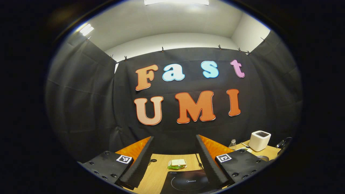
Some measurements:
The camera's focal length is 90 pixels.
Estimate the distance between the camera and pixel (199, 144).
Around 11.2 cm

For the log: distance between pixel (226, 77) and the plain white wall seen at (172, 40)?
Around 166.7 cm

Camera-wise, the plain white wall seen at (172, 40) or pixel (202, 120), which is closer?
Pixel (202, 120)

what is distance between pixel (169, 154) and pixel (173, 122)
Around 40.9 cm

Estimate the distance that separates pixel (202, 120) and pixel (178, 41).
Around 195.4 cm

Check whether pixel (169, 154) lies at a greater depth than pixel (178, 41). Yes or no?
No

Has pixel (173, 122) got more than 40 cm of space between it and the camera? Yes or no?
Yes

Pixel (104, 88) is how far from the camera?
Around 70.8 cm

